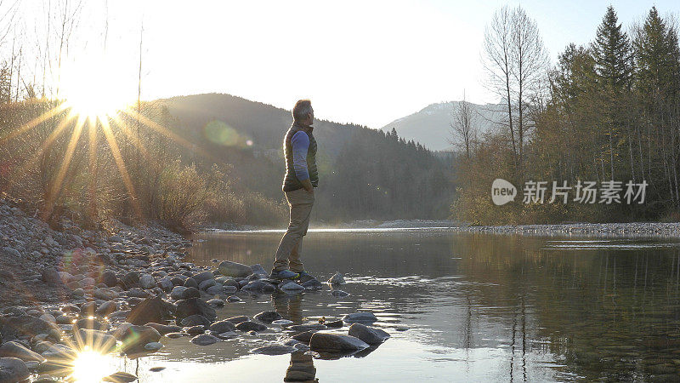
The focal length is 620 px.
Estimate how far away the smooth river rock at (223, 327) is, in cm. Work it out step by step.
Edge pixels: (208, 329), (234, 324)
Physical size ~ 19.1 cm
Size in the image = sqrt((234 - 208)**2 + (329 - 324)**2) = 26 px
Depth = focal length * physical size / size in the image = 620 * 19.1 / 26 = 455.5 cm
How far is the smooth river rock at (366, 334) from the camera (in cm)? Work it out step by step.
Edge pixels: (348, 329), (386, 340)
Physical size ~ 26.1 cm
Size in the image = sqrt((386 - 348)**2 + (340 - 329)**2) = 40 px
Depth = focal length * physical size / size in the image = 620 * 26.1 / 40 = 404.6 cm
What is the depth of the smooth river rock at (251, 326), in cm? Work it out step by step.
Edge pixels: (235, 326), (266, 327)
Physical size ~ 22.8 cm
Size in the image = sqrt((266 - 235)**2 + (327 - 326)**2) = 31 px
Depth = focal length * physical size / size in the image = 620 * 22.8 / 31 = 456.0 cm
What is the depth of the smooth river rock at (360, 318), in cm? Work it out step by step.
Edge pixels: (342, 319), (377, 319)
Physical size ~ 27.3 cm
Size in the image = 377 - 342 = 35 px
Depth = focal length * physical size / size in the image = 620 * 27.3 / 35 = 483.6 cm
